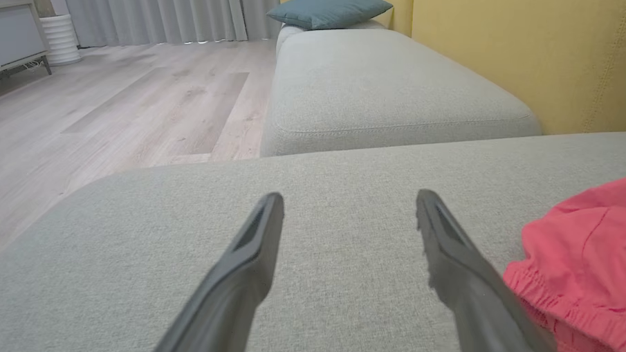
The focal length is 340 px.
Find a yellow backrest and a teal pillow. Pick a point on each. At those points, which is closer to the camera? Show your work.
Yellow backrest: pixel (598, 13), depth: about 57.3 cm
Teal pillow: pixel (334, 10), depth: about 158.7 cm
Depths: 57.3 < 158.7
Answer: yellow backrest
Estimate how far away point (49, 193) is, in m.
1.043
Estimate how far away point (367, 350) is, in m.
0.207
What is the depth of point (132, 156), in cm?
126.0
